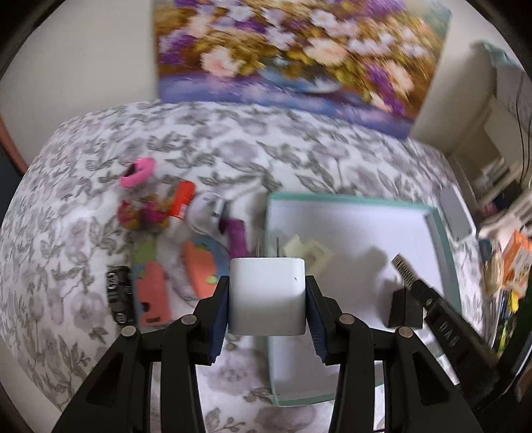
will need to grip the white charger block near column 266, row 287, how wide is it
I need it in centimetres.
About 3.9 centimetres.
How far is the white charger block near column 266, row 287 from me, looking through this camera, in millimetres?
About 102 millimetres.
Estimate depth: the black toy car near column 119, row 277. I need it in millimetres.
About 181 millimetres.
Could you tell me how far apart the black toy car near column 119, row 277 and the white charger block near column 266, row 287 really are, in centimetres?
About 18.3 centimetres.
